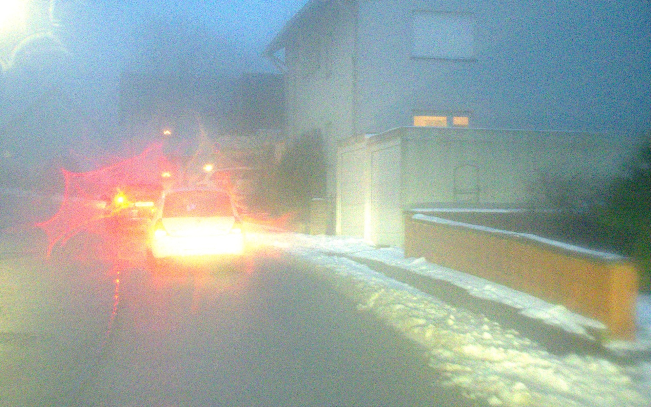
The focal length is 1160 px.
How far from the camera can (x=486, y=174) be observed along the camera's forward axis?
2349 centimetres

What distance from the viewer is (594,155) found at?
943 inches

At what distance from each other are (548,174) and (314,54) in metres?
17.0

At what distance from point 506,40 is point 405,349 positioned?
22.8 m

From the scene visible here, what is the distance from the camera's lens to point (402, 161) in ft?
78.8

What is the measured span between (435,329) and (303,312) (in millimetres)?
2700

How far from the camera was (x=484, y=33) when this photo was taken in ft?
105

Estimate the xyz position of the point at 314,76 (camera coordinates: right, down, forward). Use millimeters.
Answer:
(-288, -4115, 39016)

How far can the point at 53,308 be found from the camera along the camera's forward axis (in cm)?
1417

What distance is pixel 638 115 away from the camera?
32.8 metres

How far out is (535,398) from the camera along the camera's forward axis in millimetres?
7769

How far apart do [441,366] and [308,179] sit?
22.2 meters

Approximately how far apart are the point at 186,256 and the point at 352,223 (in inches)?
406

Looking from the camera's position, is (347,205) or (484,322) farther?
(347,205)

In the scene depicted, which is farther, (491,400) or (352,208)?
(352,208)

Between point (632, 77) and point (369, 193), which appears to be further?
point (632, 77)

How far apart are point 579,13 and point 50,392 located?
87.4 feet

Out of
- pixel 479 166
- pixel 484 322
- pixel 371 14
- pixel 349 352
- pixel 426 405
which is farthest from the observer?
pixel 371 14

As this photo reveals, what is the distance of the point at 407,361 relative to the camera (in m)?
9.93

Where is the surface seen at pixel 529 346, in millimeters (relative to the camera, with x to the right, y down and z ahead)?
(1786, 1265, 10044)

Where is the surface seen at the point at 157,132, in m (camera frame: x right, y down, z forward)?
(-10.80, -4.34, 75.62)

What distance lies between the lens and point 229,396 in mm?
8192

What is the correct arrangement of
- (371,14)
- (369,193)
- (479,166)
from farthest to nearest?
1. (371,14)
2. (369,193)
3. (479,166)
